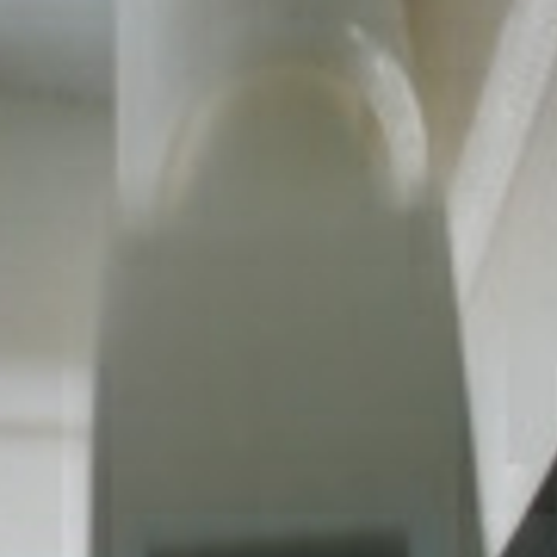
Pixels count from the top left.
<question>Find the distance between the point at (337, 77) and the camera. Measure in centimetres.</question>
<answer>8.7cm</answer>
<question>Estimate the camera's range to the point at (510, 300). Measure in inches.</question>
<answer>4.7in</answer>
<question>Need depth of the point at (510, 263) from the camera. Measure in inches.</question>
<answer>4.5in</answer>
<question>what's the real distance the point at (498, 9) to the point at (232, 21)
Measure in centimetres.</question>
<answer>2.7cm</answer>
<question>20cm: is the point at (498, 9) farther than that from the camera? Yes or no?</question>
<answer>No</answer>
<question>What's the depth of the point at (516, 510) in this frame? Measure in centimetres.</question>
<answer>14.4cm</answer>
